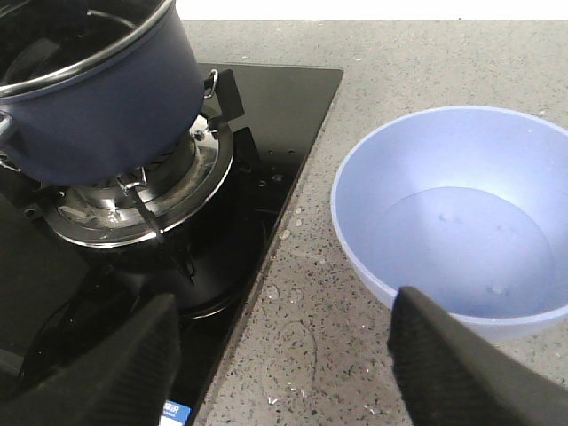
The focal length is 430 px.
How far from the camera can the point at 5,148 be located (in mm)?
281

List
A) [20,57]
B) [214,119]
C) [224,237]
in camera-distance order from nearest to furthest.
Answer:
[20,57]
[224,237]
[214,119]

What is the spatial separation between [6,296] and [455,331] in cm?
34.6

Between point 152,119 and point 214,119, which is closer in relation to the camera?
point 152,119

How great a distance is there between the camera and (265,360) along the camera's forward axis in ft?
0.886

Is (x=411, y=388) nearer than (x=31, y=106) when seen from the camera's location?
Yes

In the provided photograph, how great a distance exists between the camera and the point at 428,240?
0.963 ft

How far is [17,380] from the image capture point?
0.283m

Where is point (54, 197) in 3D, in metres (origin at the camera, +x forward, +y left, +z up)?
(0.379, 0.201, 0.005)

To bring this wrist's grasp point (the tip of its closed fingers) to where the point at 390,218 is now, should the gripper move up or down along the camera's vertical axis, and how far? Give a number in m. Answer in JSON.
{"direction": "up", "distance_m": 0.021}

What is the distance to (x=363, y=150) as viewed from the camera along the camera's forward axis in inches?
10.88

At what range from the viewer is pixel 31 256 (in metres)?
0.352

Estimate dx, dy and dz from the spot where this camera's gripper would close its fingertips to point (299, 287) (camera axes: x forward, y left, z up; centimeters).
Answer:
(18.1, -0.8, -2.5)

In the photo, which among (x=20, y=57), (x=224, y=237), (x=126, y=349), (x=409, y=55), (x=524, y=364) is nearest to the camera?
(x=126, y=349)

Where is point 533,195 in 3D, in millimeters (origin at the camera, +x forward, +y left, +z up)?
(271, -152, 5)

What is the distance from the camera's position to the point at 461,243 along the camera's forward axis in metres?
0.285

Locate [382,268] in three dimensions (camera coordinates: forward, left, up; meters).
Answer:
(0.287, -0.063, -0.043)

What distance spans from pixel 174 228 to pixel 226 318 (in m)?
0.090

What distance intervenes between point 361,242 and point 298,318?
64 millimetres

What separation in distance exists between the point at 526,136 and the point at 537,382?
8.98 inches

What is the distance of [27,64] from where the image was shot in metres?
0.260

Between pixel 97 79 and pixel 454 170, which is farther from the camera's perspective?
pixel 454 170

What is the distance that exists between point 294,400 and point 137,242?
0.554 feet

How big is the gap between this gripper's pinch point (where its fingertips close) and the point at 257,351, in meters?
0.170

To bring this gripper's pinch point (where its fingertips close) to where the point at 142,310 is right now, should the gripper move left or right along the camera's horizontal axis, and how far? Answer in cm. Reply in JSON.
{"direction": "left", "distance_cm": 3.4}

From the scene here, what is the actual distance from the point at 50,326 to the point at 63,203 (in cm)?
11.1

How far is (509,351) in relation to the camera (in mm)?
248
